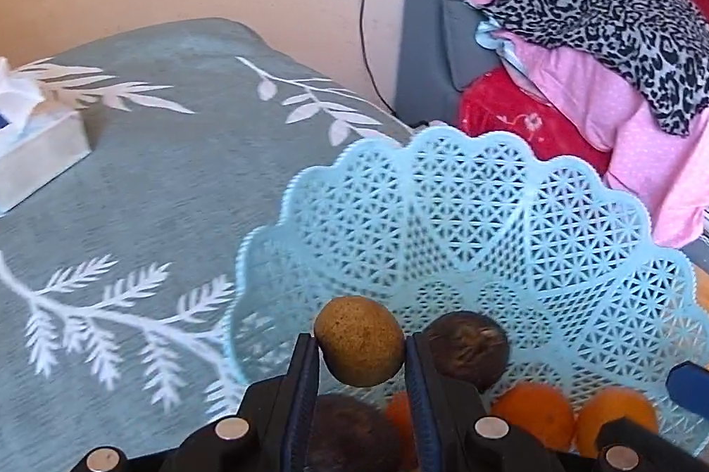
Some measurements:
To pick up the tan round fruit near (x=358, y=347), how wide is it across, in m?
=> 0.023 m
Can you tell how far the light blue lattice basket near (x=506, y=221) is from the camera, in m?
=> 0.235 m
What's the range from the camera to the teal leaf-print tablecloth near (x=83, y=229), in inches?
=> 9.4 in
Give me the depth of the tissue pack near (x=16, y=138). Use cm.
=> 22.9 cm
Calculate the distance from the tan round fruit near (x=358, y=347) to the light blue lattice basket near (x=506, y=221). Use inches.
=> 6.0 in
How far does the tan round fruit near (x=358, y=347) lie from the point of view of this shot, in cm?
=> 11.4 cm
